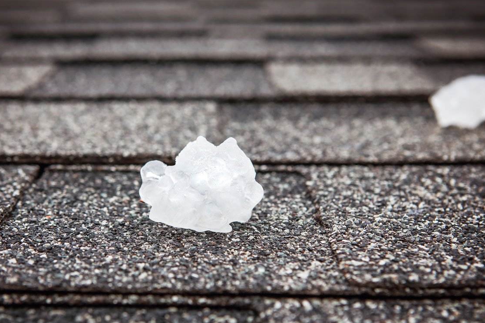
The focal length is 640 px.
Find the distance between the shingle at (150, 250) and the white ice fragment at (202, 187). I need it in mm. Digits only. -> 37
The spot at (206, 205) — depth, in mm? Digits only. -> 264
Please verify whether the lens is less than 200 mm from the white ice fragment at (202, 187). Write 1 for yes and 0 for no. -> 0
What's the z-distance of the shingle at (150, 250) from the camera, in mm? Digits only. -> 250
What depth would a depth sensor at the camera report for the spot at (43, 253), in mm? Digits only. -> 249
